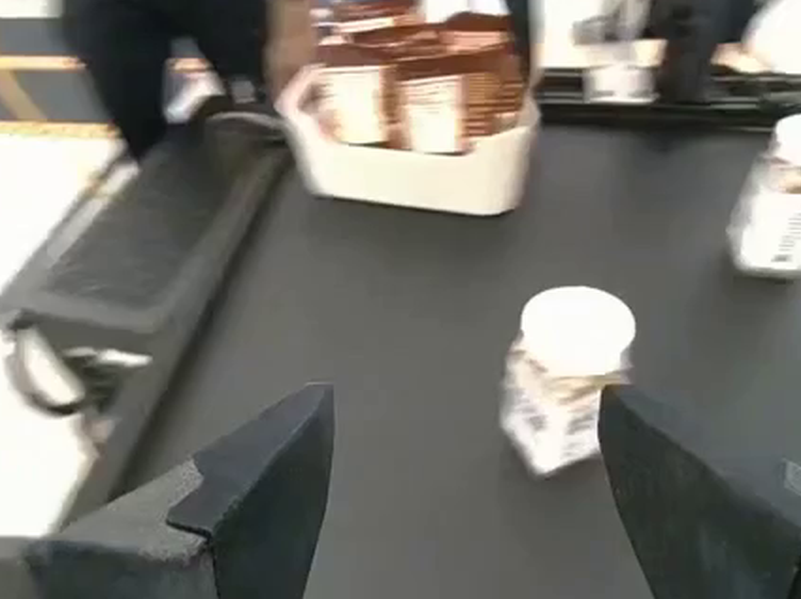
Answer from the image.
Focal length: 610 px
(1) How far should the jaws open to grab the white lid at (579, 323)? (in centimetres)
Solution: About 5 cm.
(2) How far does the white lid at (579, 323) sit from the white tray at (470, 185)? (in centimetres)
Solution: Estimated: 22 cm.
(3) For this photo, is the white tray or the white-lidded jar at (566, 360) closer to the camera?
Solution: The white-lidded jar is the nearer one.
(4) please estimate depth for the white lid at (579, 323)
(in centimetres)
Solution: Depth: 28 cm.
